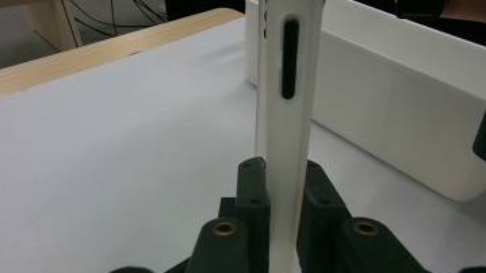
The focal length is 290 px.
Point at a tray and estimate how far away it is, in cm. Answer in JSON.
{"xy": [400, 115], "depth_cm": 24.1}
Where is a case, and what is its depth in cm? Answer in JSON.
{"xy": [284, 168], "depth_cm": 7.6}
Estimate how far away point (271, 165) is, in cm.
7.6
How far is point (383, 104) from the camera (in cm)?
24.5
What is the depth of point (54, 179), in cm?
23.0
